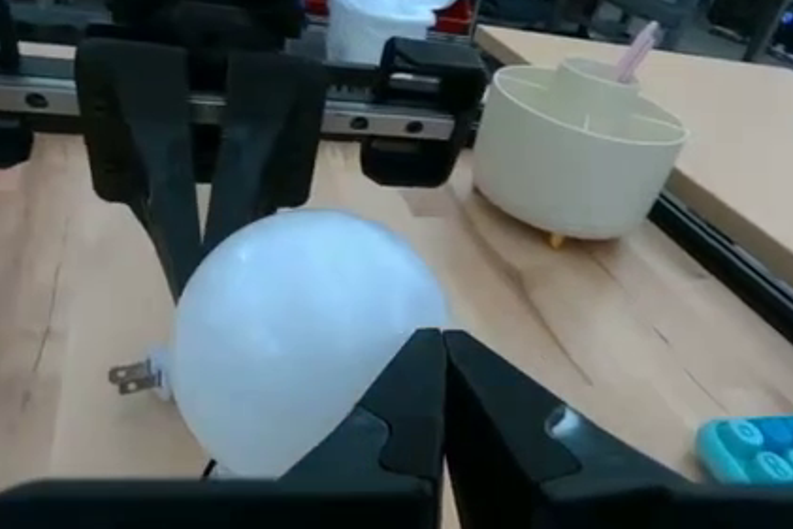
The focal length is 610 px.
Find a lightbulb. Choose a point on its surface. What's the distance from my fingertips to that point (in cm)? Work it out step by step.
Where the fingertips would meet: pixel (443, 350), depth ≈ 10.9 cm
Lightbulb: pixel (311, 296), depth ≈ 10.7 cm
Forward = object depth − fingertip depth = 10.7 − 10.9 = -0.2 cm
Right of the fingertips ≈ -2.3 cm
Down from the fingertips ≈ -1.0 cm
Total distance = √(forward² + right² + down²) = √((-0.2)² + (-2.3)² + (-1.0)²) = 2.5 cm
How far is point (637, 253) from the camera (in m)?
0.482
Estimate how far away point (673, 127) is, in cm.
45.4
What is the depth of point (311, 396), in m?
0.102
